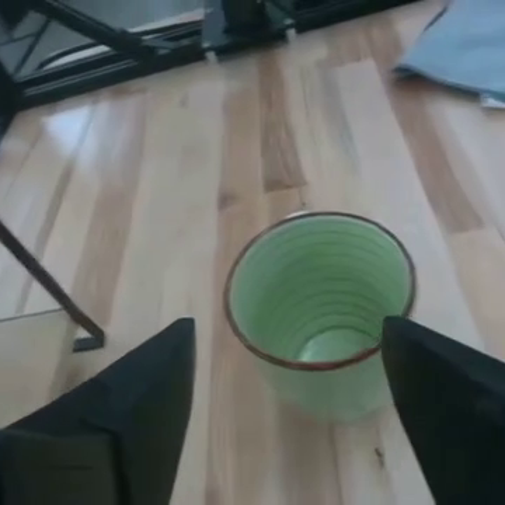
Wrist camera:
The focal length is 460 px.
The bright green ceramic mug near x=320, y=281 within 0.094 metres of the fingers' ends?
nope
